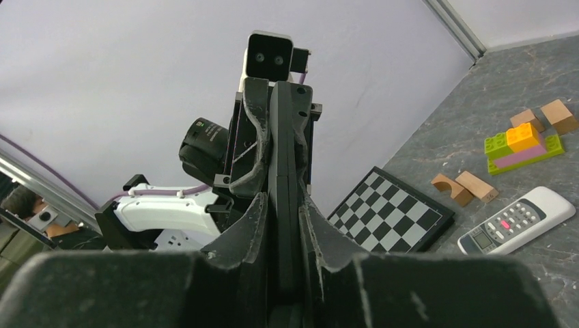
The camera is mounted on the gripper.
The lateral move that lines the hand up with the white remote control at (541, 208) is 31.6 cm right.
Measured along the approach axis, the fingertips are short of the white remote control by 10.6 cm.
